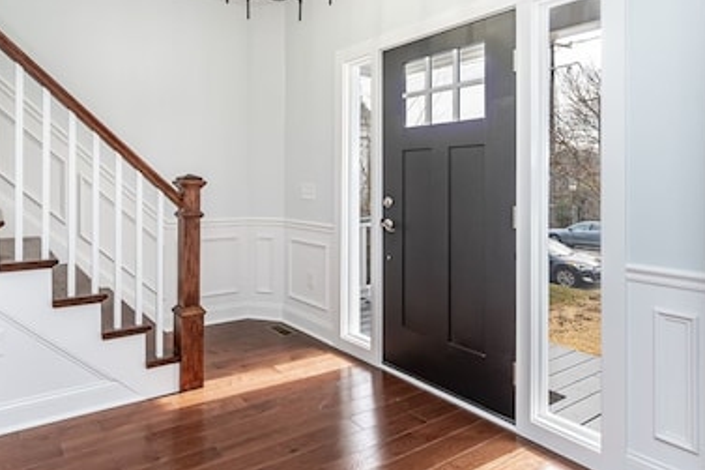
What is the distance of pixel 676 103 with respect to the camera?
2077mm

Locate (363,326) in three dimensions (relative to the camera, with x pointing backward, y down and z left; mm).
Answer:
(-4117, 698, -55)

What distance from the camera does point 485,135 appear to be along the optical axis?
2723 mm

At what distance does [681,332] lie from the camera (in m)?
2.16

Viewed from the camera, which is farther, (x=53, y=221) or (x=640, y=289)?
(x=53, y=221)

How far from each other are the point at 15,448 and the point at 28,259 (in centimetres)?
87

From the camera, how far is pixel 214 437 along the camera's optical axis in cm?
245

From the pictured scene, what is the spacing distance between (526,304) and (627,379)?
0.48 metres

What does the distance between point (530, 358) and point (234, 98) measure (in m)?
2.97

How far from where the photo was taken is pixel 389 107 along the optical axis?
3.25 meters

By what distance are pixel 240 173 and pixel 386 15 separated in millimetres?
1845

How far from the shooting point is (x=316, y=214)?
391 cm

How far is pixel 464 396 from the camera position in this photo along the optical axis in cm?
299

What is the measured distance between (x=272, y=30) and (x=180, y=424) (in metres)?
3.10

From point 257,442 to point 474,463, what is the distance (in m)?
0.96

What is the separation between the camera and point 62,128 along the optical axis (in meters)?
3.29

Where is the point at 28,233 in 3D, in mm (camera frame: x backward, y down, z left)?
(-3123, -8, 2185)

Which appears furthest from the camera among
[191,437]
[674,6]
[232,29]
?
[232,29]

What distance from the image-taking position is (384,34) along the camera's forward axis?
3172 millimetres

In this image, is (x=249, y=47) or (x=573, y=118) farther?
(x=249, y=47)

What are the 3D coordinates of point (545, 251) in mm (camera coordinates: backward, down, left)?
(-2557, 60, -879)

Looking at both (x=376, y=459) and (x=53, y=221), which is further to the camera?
(x=53, y=221)

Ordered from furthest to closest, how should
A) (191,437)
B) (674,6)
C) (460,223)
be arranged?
1. (460,223)
2. (191,437)
3. (674,6)
